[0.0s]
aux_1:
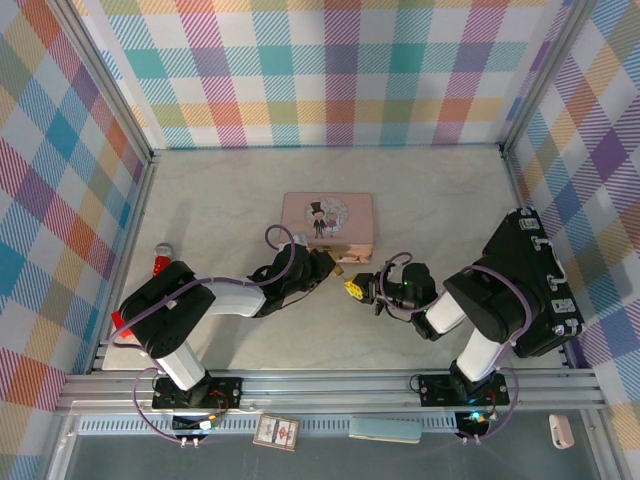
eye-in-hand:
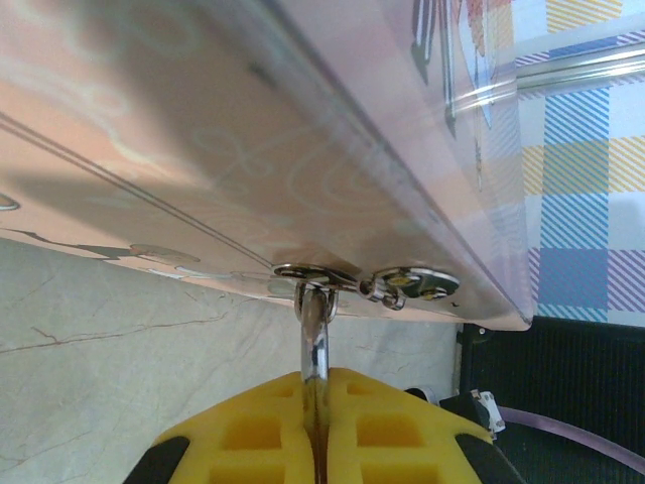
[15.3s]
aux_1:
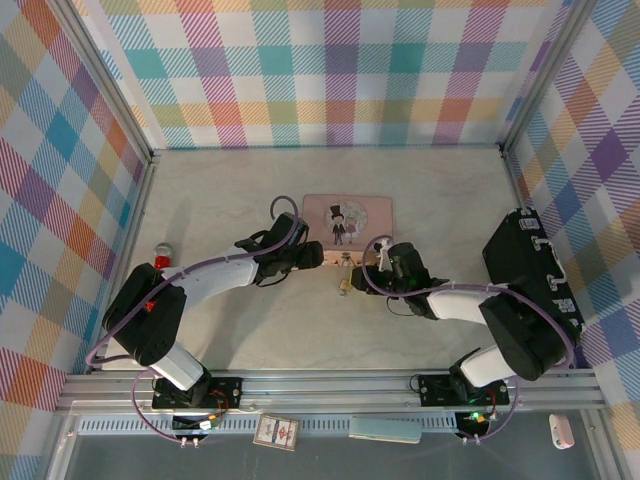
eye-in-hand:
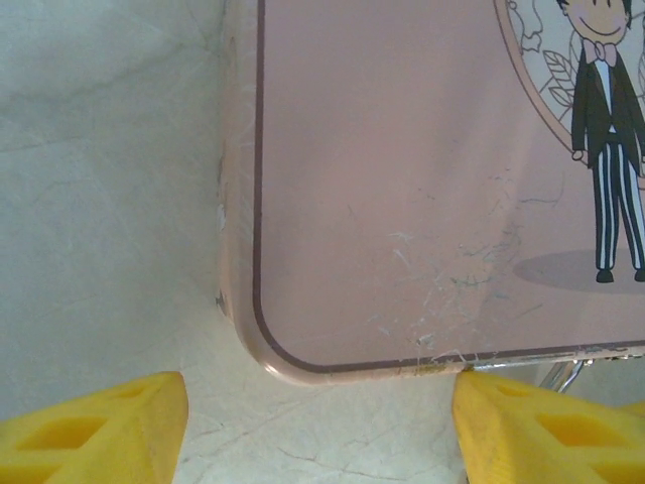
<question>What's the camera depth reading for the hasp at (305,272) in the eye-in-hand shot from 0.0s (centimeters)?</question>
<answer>8.7</answer>
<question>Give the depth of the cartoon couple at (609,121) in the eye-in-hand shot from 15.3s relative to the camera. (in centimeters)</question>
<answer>11.2</answer>
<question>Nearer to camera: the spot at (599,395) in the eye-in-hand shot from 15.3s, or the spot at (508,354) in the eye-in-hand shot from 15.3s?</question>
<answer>spot at (508,354) in the eye-in-hand shot from 15.3s</answer>
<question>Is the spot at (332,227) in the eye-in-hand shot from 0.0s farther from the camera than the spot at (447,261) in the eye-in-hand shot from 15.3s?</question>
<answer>no</answer>
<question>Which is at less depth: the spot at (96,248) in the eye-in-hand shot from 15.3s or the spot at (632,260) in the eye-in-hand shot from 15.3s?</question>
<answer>spot at (632,260) in the eye-in-hand shot from 15.3s</answer>
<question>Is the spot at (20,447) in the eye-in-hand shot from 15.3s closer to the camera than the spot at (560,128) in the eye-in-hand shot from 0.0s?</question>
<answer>yes</answer>
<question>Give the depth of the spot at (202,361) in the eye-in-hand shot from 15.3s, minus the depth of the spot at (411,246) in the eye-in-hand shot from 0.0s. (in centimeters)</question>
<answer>8.1</answer>
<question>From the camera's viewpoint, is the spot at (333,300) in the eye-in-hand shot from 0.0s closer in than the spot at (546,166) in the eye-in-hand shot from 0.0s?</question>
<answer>yes</answer>
